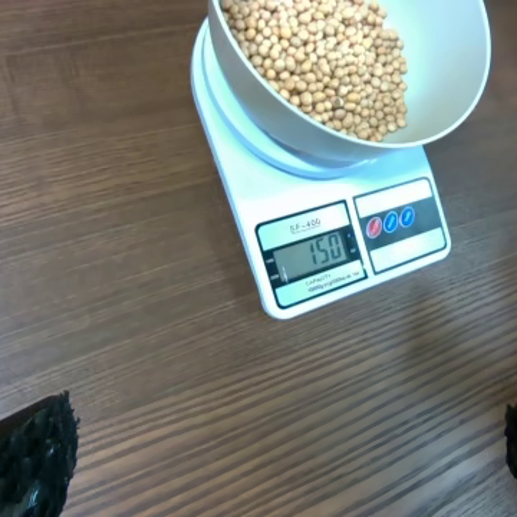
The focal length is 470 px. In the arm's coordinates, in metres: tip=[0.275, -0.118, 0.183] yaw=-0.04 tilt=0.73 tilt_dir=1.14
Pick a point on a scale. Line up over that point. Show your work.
Scale: pixel (341, 221)
Going straight down, the gripper lands at: (192, 381)
Error right in the image ≈ 0.088 m
Error up in the image ≈ 0.104 m
Image right, in the arm's axes = (cos(yaw), sin(yaw)) = (cos(-0.04), sin(-0.04)) = (0.999, -0.040)
Image up, in the arm's axes = (-sin(yaw), cos(yaw)) = (0.040, 0.999)
Move = error right * image right + error up * image up = 0.088 * (0.999, -0.040) + 0.104 * (0.040, 0.999) = (0.092, 0.100) m
Target = tip + move = (0.275, -0.118) + (0.092, 0.100) = (0.367, -0.018) m
Distance to move = sqrt(0.092^2 + 0.100^2) = 0.136 m
Lined up to begin with (within 0.02 m)? 0.136 >= 0.02, so no
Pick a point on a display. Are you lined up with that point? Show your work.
Display: pixel (319, 252)
Going straight down, the gripper lands at: (192, 381)
Error right in the image ≈ 0.074 m
Error up in the image ≈ 0.082 m
Image right, in the arm's axes = (cos(yaw), sin(yaw)) = (cos(-0.04), sin(-0.04)) = (0.999, -0.040)
Image up, in the arm's axes = (-sin(yaw), cos(yaw)) = (0.040, 0.999)
Move = error right * image right + error up * image up = 0.074 * (0.999, -0.040) + 0.082 * (0.040, 0.999) = (0.077, 0.079) m
Target = tip + move = (0.275, -0.118) + (0.077, 0.079) = (0.352, -0.039) m
Distance to move = sqrt(0.077^2 + 0.079^2) = 0.110 m
Lined up (within 0.02 m)? 0.110 >= 0.02, so no
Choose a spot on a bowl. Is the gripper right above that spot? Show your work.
Bowl: pixel (440, 26)
Going straight down, the gripper lands at: (192, 381)
Error right in the image ≈ 0.133 m
Error up in the image ≈ 0.225 m
Image right, in the arm's axes = (cos(yaw), sin(yaw)) = (cos(-0.04), sin(-0.04)) = (0.999, -0.040)
Image up, in the arm's axes = (-sin(yaw), cos(yaw)) = (0.040, 0.999)
Move = error right * image right + error up * image up = 0.133 * (0.999, -0.040) + 0.225 * (0.040, 0.999) = (0.142, 0.219) m
Target = tip + move = (0.275, -0.118) + (0.142, 0.219) = (0.417, 0.101) m
Distance to move = sqrt(0.142^2 + 0.219^2) = 0.261 m
Lined up (within 0.02 m)? 0.261 >= 0.02, so no
